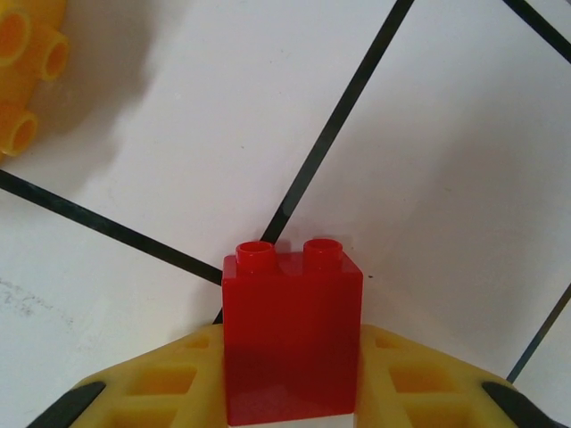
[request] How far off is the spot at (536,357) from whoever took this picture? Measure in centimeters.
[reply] 12.0 centimeters
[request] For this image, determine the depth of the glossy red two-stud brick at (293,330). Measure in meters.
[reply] 0.077 meters
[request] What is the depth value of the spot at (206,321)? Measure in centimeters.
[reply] 9.2 centimeters
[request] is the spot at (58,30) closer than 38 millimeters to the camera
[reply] no
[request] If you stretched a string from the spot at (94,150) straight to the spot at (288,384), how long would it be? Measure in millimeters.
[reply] 68 millimeters
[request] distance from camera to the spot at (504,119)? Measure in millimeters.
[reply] 97 millimeters
